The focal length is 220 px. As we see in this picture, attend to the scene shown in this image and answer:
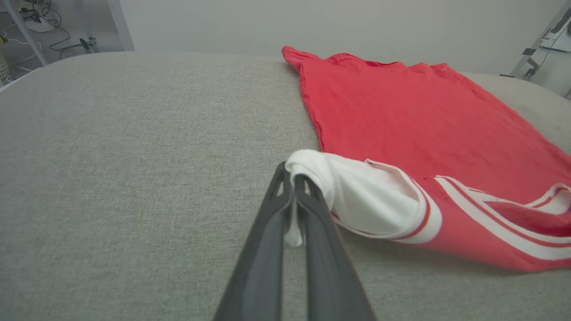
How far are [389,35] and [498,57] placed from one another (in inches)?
15.12

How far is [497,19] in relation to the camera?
1.854 feet

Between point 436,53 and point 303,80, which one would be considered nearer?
point 303,80

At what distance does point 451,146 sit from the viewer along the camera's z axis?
0.239m

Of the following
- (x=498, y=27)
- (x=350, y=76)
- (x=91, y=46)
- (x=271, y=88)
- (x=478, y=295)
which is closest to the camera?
(x=478, y=295)

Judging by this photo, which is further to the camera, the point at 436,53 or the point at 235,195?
the point at 436,53

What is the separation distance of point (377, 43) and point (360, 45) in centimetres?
4.9

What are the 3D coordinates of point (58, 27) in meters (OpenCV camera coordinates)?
(-1.492, -0.830, 1.331)

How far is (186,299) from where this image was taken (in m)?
0.129

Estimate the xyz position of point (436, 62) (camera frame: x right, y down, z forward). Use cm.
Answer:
(46.1, -27.8, 64.8)

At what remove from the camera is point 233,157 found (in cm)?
19.9

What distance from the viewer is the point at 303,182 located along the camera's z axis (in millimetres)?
88

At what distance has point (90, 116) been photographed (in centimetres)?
22.3

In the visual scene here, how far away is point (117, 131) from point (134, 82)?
102mm

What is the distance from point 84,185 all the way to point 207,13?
52.5 centimetres

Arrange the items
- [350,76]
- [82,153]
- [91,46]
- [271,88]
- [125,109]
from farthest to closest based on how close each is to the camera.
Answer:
1. [91,46]
2. [350,76]
3. [271,88]
4. [125,109]
5. [82,153]

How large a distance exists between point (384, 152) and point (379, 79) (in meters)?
0.171

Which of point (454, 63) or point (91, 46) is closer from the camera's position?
point (454, 63)

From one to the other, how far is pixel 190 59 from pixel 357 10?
442mm

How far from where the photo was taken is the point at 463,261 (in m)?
0.159

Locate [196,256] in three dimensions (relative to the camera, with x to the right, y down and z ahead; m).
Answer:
(-0.059, 0.069, 0.144)

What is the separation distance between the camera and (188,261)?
0.142 metres

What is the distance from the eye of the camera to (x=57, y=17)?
146.2 cm
